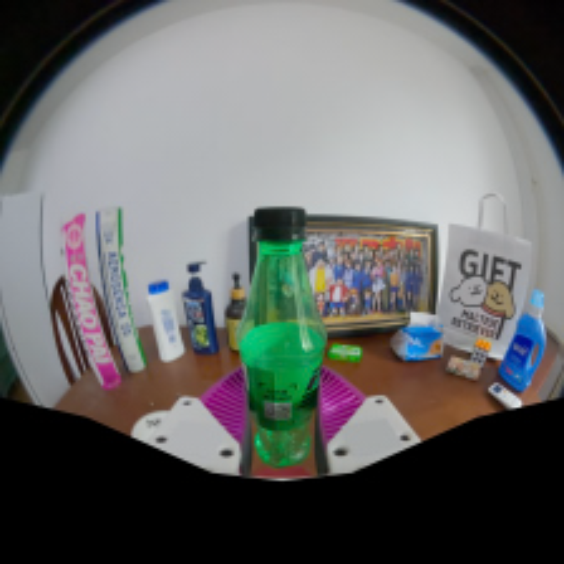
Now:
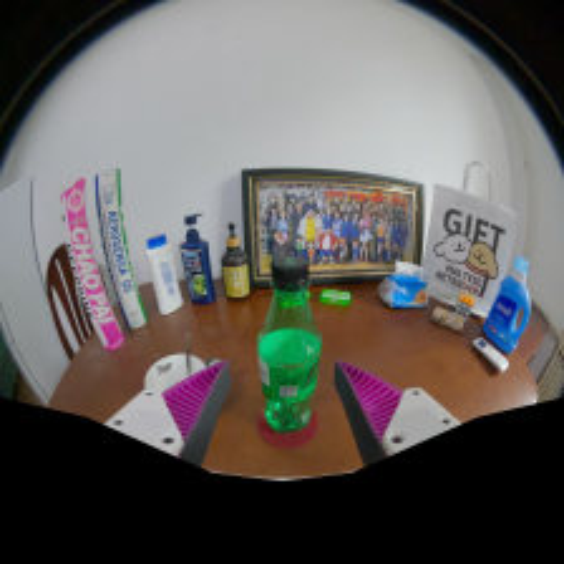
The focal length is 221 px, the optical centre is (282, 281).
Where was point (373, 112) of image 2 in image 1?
[384, 149]
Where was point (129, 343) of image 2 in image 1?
[126, 385]
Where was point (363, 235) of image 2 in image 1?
[376, 284]
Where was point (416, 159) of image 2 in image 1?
[429, 198]
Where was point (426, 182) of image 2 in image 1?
[441, 223]
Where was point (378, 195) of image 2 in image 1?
[392, 240]
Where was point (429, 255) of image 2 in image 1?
[444, 302]
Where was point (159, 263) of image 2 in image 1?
[161, 309]
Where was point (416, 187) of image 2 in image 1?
[431, 229]
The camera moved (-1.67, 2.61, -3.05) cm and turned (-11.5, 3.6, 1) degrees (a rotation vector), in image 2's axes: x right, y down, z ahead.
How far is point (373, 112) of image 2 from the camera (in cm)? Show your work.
In image 1: (384, 149)
Lens distortion: too large to triangulate
Estimated depth ≈ 53.7 cm
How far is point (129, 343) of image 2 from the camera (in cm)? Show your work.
In image 1: (126, 385)
Lens distortion: too large to triangulate
Estimated depth ≈ 41.8 cm
